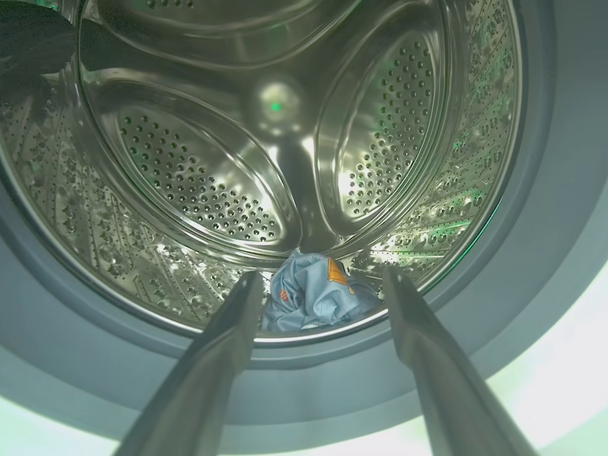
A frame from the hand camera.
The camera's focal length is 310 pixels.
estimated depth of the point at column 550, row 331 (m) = 0.159
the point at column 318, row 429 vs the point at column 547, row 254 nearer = point at column 547, row 254
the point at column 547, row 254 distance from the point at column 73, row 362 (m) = 0.248
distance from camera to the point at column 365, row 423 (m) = 0.185
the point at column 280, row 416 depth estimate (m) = 0.188
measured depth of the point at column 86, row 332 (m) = 0.186
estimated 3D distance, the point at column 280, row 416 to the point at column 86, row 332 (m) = 0.122
